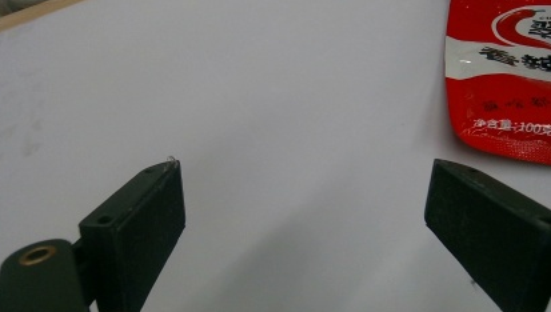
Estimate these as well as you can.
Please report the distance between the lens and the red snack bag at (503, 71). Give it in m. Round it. around 0.19 metres
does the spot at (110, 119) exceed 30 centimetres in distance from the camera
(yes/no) no
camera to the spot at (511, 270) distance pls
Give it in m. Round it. around 0.07 metres
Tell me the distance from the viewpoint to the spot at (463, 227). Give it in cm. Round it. around 8 centimetres
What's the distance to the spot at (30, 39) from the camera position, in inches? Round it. around 11 inches
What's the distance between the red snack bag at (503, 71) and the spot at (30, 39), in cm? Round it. around 40 centimetres
